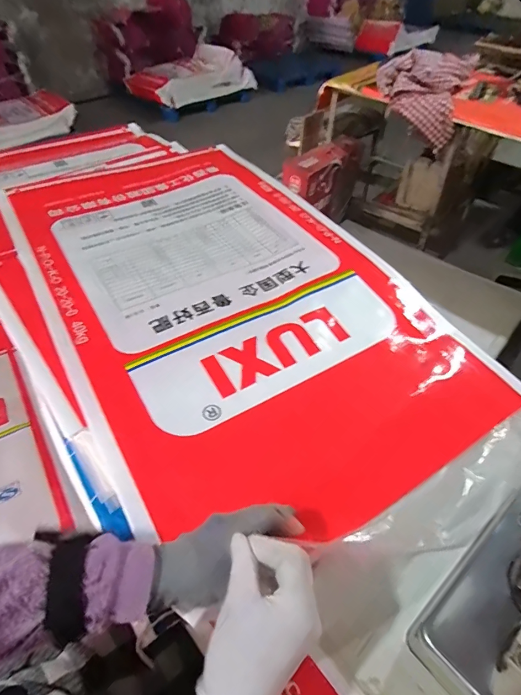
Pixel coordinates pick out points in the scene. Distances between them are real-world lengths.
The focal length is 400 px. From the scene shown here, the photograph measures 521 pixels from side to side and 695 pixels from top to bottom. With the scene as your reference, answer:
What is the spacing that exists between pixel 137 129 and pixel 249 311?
0.790 metres

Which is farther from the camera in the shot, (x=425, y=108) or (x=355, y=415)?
(x=425, y=108)

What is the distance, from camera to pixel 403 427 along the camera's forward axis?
0.547 m

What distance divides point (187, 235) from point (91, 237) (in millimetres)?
178

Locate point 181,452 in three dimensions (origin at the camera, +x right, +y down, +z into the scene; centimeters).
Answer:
(-9.8, 13.0, 49.6)

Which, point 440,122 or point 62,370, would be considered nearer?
point 62,370

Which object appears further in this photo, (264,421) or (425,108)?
(425,108)

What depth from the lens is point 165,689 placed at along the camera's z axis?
44.7 cm

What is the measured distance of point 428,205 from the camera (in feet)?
5.105

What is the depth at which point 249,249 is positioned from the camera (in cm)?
73.8

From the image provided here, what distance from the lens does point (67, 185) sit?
878 millimetres

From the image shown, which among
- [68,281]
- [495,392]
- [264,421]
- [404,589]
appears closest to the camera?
[404,589]

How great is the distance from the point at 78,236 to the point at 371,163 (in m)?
1.714

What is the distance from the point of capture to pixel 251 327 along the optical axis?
0.610 meters

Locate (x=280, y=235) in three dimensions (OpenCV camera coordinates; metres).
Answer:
(0.038, -0.216, 0.768)

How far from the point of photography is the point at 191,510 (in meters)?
0.470

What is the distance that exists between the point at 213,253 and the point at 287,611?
59.1cm

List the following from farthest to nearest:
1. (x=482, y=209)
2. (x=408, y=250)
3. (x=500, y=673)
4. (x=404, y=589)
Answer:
(x=482, y=209) > (x=408, y=250) > (x=404, y=589) > (x=500, y=673)

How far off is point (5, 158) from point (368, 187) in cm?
167.4

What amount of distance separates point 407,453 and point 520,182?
2.237m

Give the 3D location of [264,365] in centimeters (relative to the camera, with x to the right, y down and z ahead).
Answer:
(0.5, 2.6, 57.1)

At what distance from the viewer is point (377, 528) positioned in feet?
1.418

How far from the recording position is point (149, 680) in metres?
0.448
